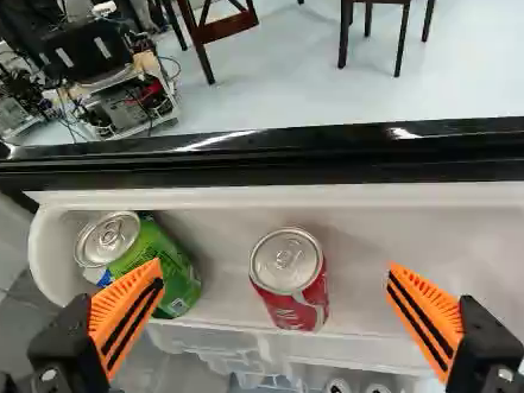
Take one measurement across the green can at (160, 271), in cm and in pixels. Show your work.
True span ≈ 12.2 cm
Edges: (91, 223), (198, 297)
Span in pixels = √((198 - 91)² + (297 - 223)²) = 130 px
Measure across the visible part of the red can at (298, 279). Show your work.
True span ≈ 5.0 cm
Edges: (252, 283), (325, 277)
Span in pixels = √((325 - 252)² + (283 - 277)²) = 73 px
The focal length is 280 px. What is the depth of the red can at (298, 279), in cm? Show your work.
Depth = focal length × true span / span in pixels = 280 × 5.0 / 73 = 19.2 cm
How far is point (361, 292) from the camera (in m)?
0.270
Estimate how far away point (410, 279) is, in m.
0.159
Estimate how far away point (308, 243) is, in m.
0.208
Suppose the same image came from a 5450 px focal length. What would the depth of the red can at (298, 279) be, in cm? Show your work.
Depth = focal length × true span / span in pixels = 5450 × 5.0 / 73 = 373.3 cm
